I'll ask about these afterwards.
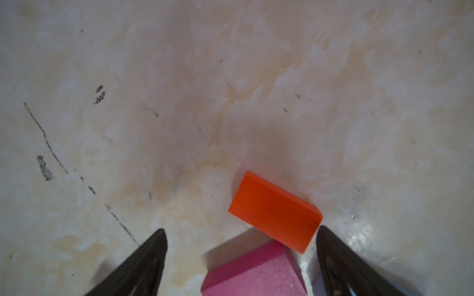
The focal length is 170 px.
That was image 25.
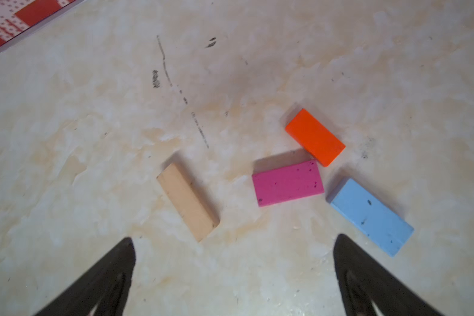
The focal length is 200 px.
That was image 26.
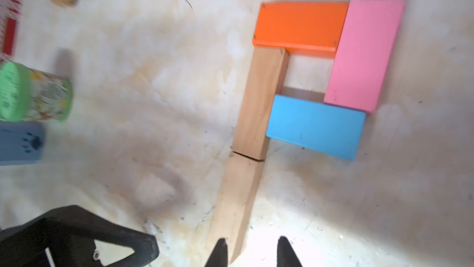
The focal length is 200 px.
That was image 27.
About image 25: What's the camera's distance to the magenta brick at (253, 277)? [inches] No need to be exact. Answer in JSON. {"result_in": 4}
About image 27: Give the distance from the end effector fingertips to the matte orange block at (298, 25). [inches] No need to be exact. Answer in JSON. {"result_in": 5}
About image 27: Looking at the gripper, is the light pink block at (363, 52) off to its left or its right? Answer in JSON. {"result": "right"}
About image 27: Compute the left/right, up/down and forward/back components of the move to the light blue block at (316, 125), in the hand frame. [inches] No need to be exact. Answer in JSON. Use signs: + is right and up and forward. {"right_in": 2, "up_in": 1, "forward_in": 2}
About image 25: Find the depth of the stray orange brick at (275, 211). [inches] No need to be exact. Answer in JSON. {"result_in": 4}
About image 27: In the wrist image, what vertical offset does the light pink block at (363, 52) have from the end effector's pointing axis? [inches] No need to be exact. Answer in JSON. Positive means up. {"up_in": 3}
